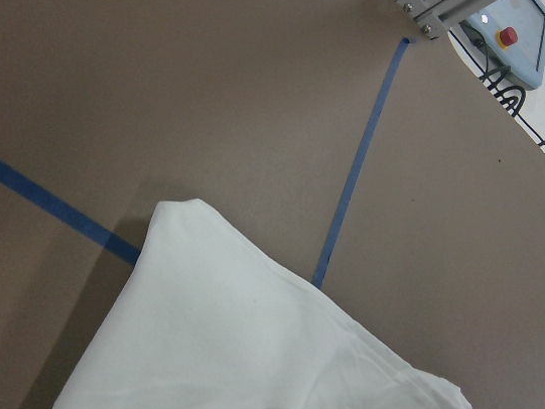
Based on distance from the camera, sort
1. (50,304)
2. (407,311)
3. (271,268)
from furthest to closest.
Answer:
(407,311) > (271,268) > (50,304)

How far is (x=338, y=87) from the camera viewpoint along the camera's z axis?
42.8 centimetres

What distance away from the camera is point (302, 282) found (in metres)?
0.341

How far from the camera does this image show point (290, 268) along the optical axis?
0.352 meters

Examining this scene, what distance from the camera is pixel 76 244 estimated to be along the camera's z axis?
26.6 cm

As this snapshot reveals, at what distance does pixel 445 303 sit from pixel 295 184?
0.640 ft

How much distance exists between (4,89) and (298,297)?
0.230 metres

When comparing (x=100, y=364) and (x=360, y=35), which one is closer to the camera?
(x=100, y=364)

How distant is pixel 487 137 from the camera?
55.7cm

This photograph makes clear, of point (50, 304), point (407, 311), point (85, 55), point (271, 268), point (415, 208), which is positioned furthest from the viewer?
point (415, 208)

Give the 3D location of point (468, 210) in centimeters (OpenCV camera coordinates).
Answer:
(20.7, 0.6, 50.3)

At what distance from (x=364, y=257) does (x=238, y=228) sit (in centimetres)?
12.4

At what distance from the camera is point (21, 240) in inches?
9.85

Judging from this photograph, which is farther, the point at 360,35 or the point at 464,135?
the point at 464,135

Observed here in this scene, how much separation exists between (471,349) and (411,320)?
8.6 centimetres

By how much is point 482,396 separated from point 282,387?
0.240 meters

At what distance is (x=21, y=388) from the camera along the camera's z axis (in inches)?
9.29

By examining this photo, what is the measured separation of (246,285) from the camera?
12.42 inches

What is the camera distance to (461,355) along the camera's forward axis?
44.3cm

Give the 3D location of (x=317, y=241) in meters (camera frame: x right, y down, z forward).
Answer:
(0.036, 0.029, 0.373)

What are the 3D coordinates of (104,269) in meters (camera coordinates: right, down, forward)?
(-0.099, 0.038, 0.273)

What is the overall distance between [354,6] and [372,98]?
9.6 centimetres
